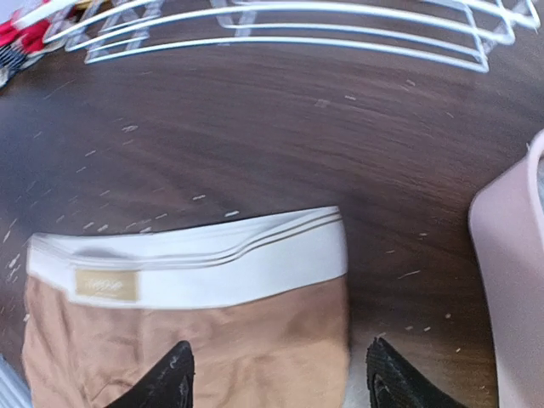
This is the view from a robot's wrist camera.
<question>How far does the camera sit from point (x=165, y=182)?</question>
<answer>209 mm</answer>
<question>How far does the camera sit from point (x=498, y=223)?</question>
<answer>119 mm</answer>
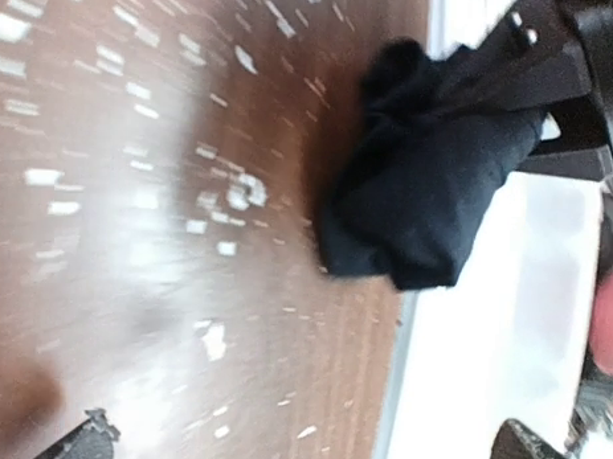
<question>How far does the camera sit from point (x=182, y=367)?</question>
<answer>126 mm</answer>
<question>How far does the camera sit from point (x=384, y=446)?</question>
<answer>223 mm</answer>
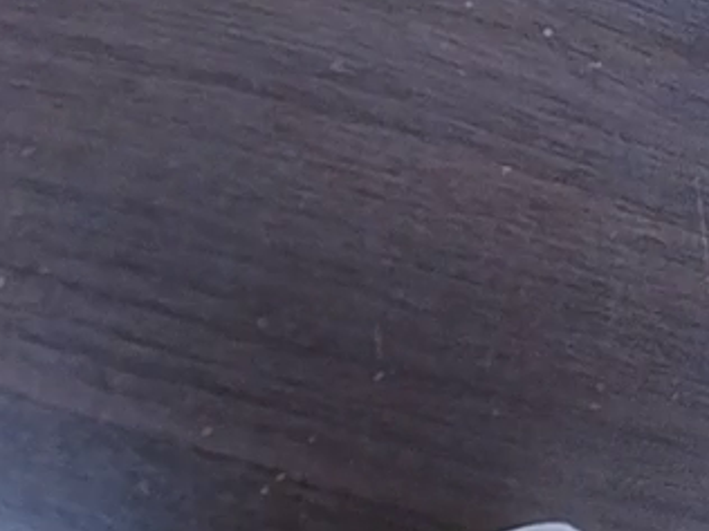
<question>How far does the camera sit from point (x=550, y=417)?</question>
<answer>101 mm</answer>
<question>How far does the camera sit from point (x=404, y=319)?</question>
<answer>100 mm</answer>
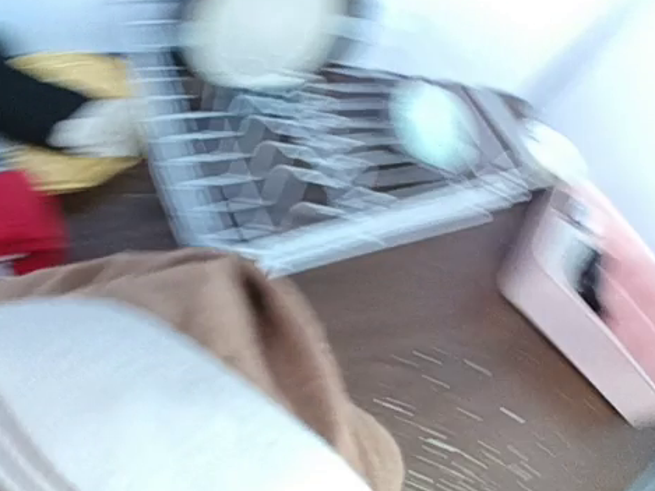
<question>How far does the camera sit from point (x=643, y=473)?</question>
<answer>502 mm</answer>
<question>How far does the camera sit from point (x=569, y=255)?</question>
<answer>573 mm</answer>
